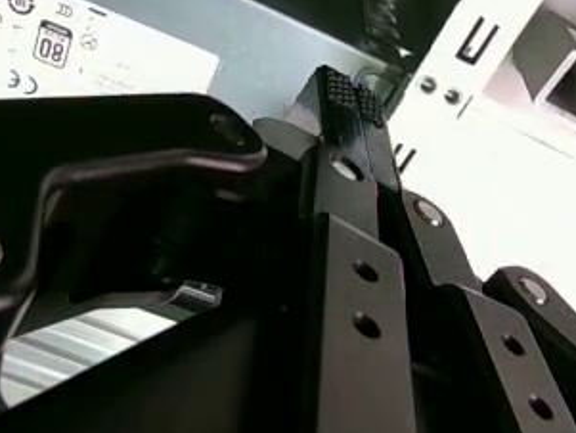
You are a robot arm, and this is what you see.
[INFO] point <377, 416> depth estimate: 7.6 cm
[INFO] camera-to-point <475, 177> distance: 40.9 cm
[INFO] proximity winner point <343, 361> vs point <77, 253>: point <343, 361>
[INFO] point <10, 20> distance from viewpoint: 20.1 cm
